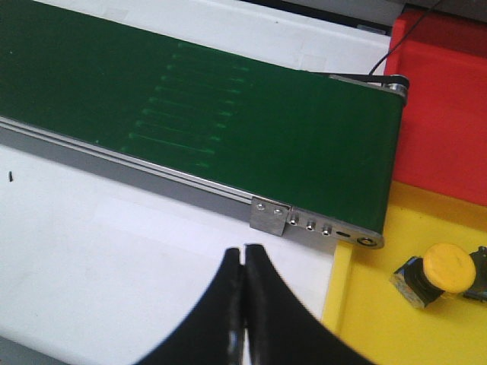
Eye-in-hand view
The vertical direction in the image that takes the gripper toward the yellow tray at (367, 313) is down.
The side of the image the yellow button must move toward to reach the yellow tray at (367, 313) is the left.
